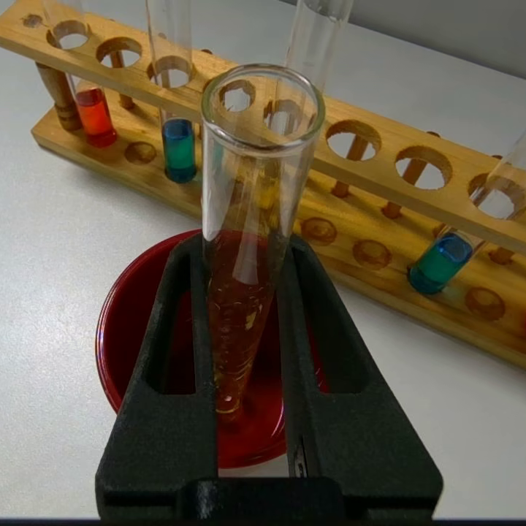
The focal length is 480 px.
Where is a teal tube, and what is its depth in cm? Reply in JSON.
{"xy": [438, 263], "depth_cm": 22.4}
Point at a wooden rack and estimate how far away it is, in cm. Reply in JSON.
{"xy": [387, 241], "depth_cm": 25.8}
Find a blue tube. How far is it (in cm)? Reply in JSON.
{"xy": [178, 150], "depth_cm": 25.9}
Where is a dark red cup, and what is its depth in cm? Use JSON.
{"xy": [125, 321], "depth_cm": 16.9}
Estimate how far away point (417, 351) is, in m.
0.24
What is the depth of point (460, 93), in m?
0.33
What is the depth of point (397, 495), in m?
0.08
